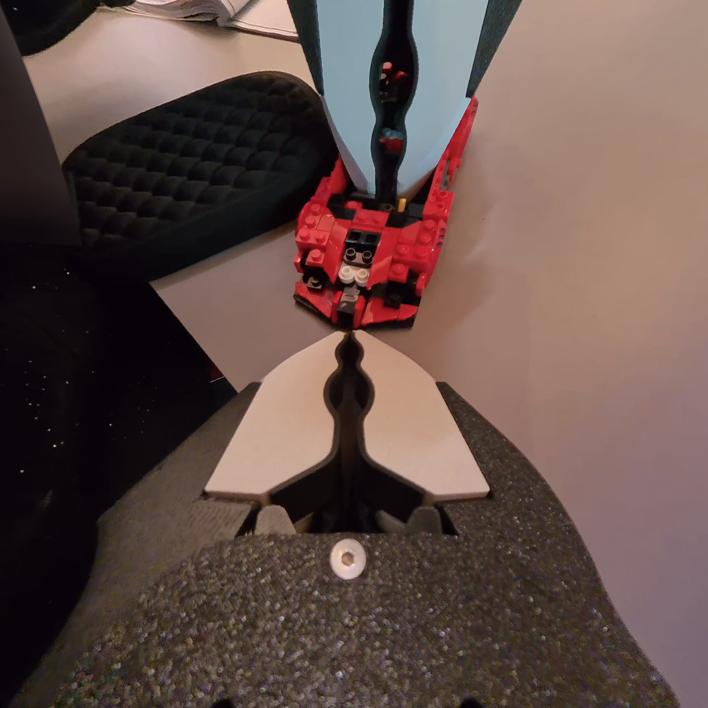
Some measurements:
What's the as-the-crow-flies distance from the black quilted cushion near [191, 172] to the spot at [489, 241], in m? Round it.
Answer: 0.17 m
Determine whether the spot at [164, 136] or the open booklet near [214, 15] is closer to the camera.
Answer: The spot at [164, 136]
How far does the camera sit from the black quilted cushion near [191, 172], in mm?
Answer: 175 mm
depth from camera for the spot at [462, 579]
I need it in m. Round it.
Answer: 0.05 m
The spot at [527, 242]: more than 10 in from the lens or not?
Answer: No
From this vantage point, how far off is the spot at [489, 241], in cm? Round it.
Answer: 16 cm
